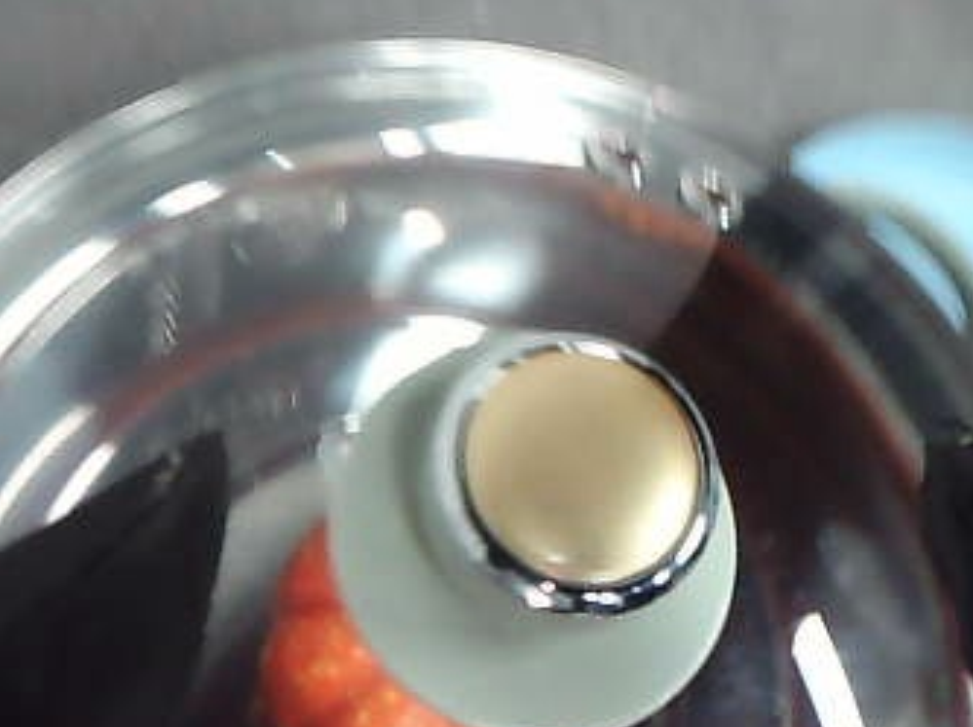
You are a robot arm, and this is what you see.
The sideways and vertical offset from the gripper's axis to the lid @ (x=574, y=623) is 0.1 cm to the left and 5.9 cm down.
